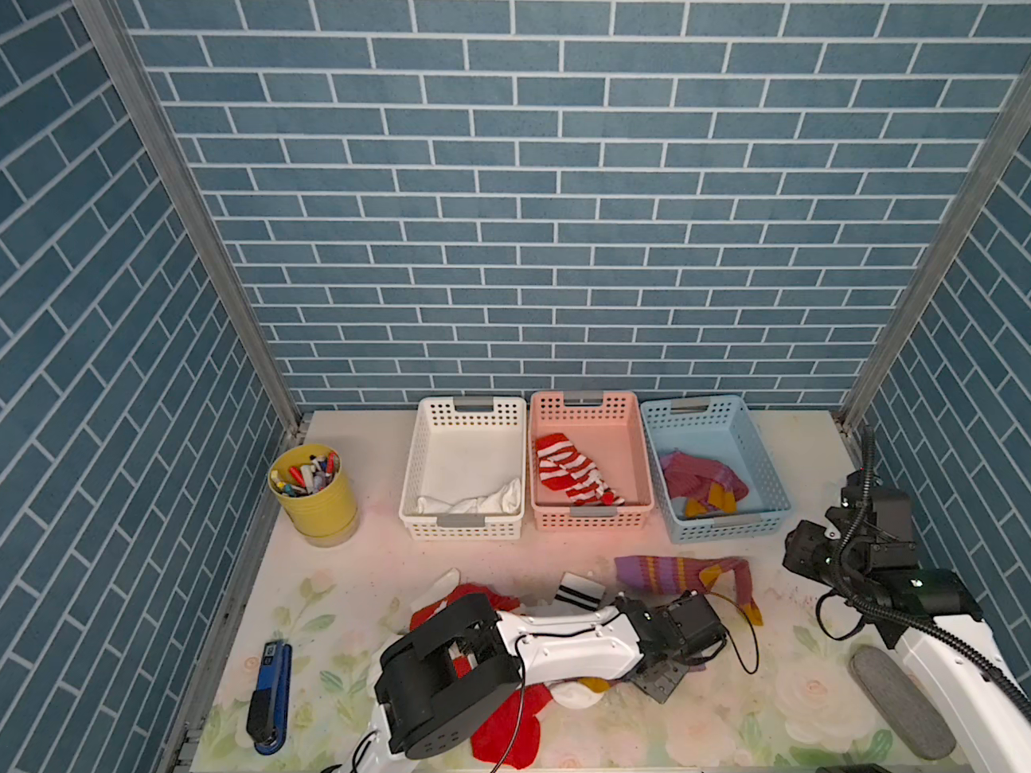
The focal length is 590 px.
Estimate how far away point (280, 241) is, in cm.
96.6
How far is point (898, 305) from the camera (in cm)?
105.9
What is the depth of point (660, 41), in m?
0.749
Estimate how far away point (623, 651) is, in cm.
59.9
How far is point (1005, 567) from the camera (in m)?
0.853
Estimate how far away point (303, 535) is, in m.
1.000
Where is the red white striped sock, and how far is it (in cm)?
(571, 470), 107.2 cm
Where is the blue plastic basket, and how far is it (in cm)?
(717, 480), 103.7 cm
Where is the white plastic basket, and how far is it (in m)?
(462, 476), 1.139 m
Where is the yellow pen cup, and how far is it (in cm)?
(307, 480), 96.5 cm
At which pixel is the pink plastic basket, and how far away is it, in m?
(589, 471), 1.074 m
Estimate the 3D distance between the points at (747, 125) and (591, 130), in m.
0.219
